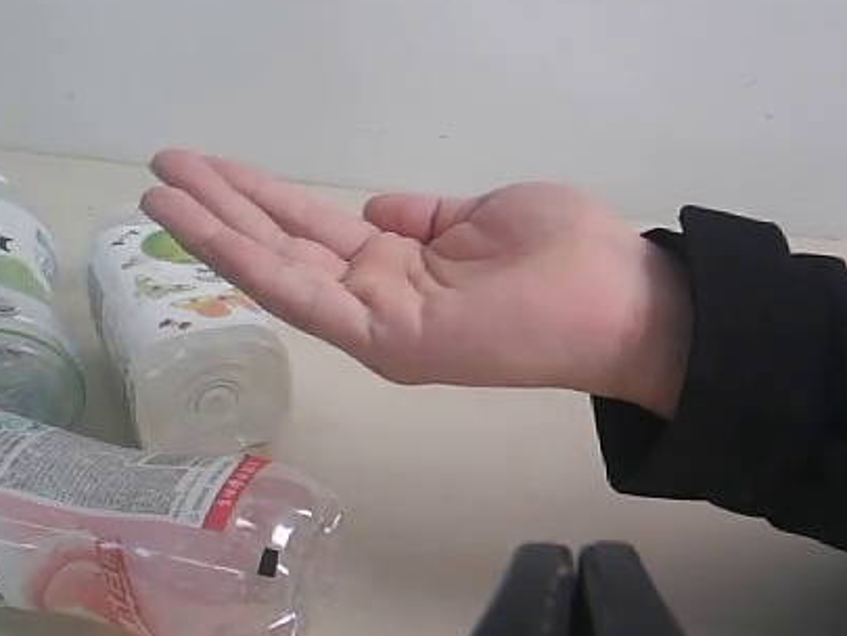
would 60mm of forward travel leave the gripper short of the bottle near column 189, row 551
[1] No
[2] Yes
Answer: [2] Yes
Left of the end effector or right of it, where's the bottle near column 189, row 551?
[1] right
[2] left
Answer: [2] left
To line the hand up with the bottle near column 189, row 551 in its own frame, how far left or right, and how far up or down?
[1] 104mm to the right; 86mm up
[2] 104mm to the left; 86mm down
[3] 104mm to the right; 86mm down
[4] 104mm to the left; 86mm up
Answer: [2] 104mm to the left; 86mm down
